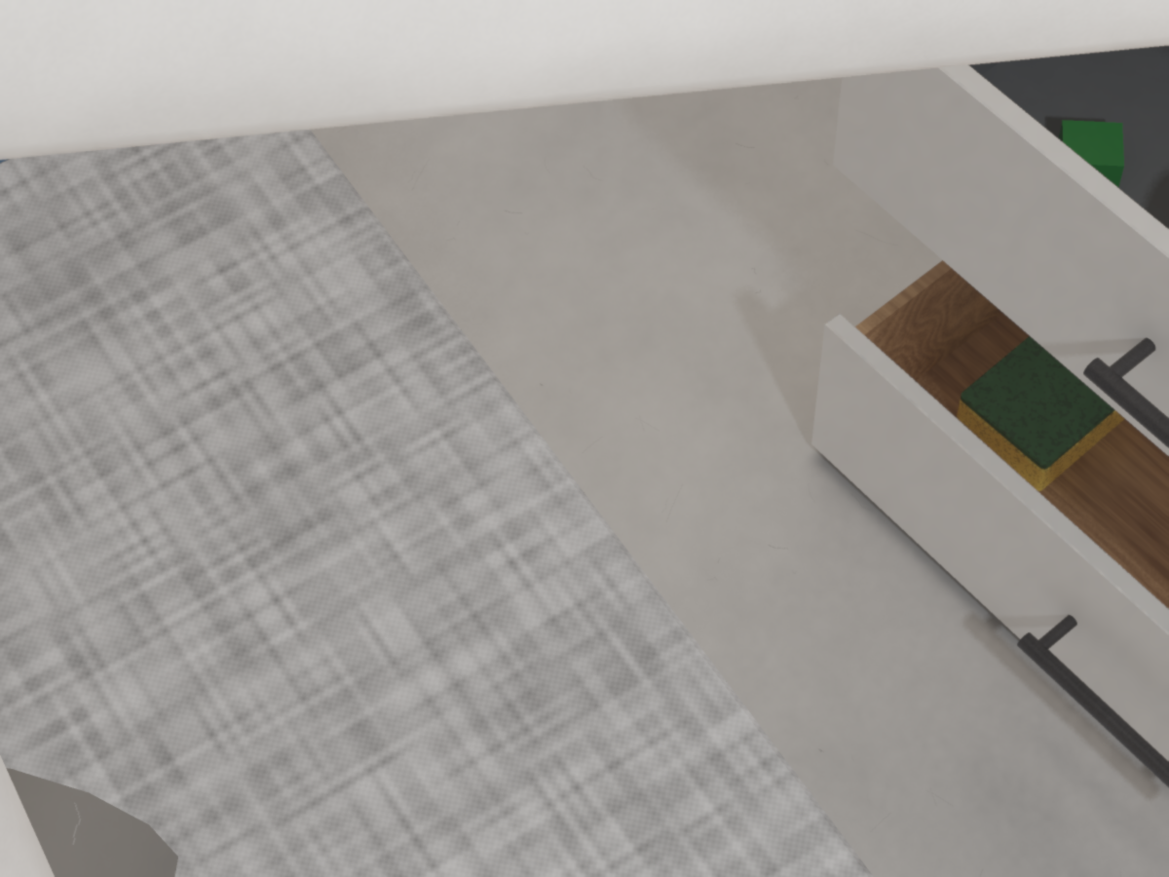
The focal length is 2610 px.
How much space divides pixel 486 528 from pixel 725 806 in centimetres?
12.9

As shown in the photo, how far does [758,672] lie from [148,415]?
0.728 metres

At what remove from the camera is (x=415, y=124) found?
1800 millimetres

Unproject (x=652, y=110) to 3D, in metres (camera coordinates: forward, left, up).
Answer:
(1.803, -0.047, 0.227)

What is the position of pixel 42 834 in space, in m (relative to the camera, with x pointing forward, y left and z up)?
(0.609, 0.127, -0.093)

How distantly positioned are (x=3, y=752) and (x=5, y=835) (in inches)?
12.98

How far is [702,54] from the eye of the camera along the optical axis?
0.402 m

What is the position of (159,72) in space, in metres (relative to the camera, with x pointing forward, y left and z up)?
(0.341, 0.056, 0.048)

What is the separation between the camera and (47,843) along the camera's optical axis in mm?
609

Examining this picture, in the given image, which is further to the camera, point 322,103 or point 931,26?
point 931,26

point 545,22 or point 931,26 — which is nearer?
point 545,22

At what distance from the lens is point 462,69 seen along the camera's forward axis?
1.228ft

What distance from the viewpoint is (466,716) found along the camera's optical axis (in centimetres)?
85.1

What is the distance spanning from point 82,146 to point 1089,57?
1137 millimetres

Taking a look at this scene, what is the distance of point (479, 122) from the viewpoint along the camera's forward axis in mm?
1800

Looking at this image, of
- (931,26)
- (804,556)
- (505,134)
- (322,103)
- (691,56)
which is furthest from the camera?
(505,134)

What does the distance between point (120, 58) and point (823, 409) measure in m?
1.287

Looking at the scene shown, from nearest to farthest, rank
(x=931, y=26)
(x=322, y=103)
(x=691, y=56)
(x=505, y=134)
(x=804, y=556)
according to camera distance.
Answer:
(x=322, y=103), (x=691, y=56), (x=931, y=26), (x=804, y=556), (x=505, y=134)

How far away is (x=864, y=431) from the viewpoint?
5.173 feet

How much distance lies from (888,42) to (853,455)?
46.92 inches

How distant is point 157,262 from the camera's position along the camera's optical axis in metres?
0.947

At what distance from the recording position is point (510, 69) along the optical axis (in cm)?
38.0
